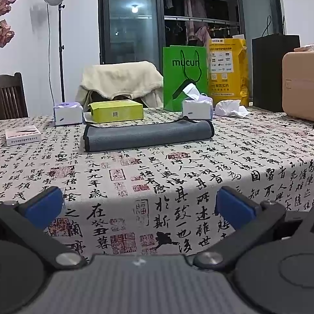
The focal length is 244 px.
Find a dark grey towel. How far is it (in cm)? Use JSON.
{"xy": [147, 134], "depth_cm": 52.6}
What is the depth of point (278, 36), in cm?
80.2
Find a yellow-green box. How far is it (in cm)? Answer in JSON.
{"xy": [116, 111], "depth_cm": 81.6}
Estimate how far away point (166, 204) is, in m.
0.324
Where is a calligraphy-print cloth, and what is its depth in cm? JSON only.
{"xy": [142, 188], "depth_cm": 33.3}
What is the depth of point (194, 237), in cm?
34.3
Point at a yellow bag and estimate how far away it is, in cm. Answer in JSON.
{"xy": [228, 71], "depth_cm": 98.7}
